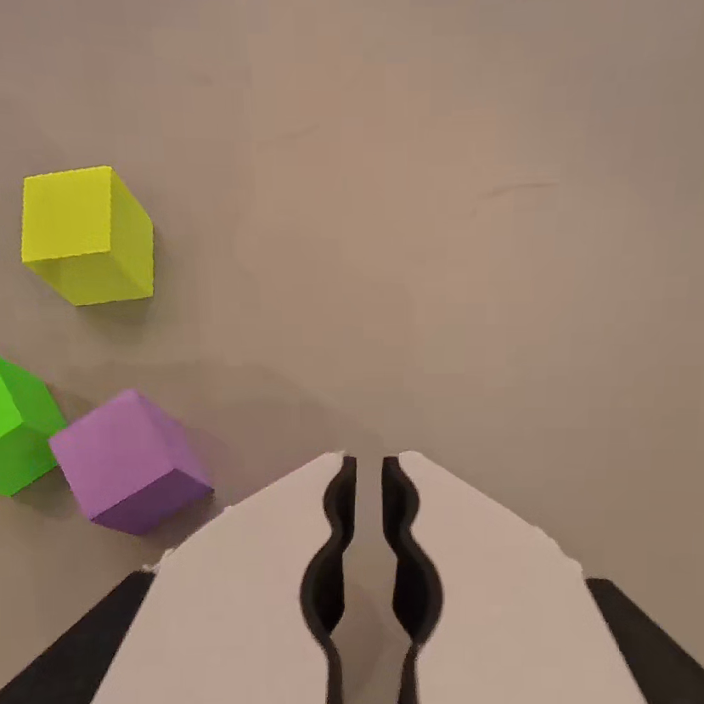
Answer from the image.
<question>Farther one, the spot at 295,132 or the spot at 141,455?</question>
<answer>The spot at 295,132 is deeper.</answer>
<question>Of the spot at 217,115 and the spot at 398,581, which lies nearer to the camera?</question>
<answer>Should be the spot at 398,581.</answer>
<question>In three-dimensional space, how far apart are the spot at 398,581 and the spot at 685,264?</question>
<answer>The distance is about 133 mm.</answer>
